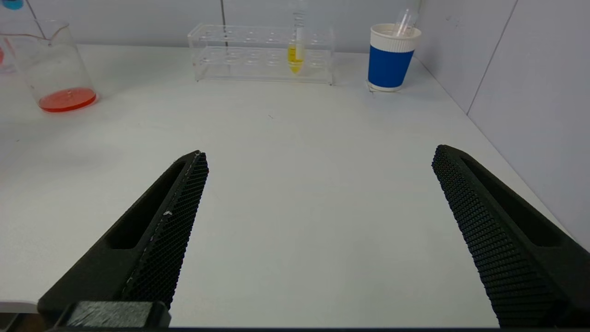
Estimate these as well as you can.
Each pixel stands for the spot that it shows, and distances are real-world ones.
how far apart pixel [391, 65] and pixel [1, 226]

505mm

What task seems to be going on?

Handling lab tubes and liquids

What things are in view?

A beaker with red liquid, a clear rack holding a tube with yellow liquid, a blue and white cup with a clear tube in it, and black gripper fingers over a white table.

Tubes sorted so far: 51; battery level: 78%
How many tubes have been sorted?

51 tubes

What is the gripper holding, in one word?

Nothing

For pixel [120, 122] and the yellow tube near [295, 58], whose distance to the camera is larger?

The yellow tube near [295, 58]

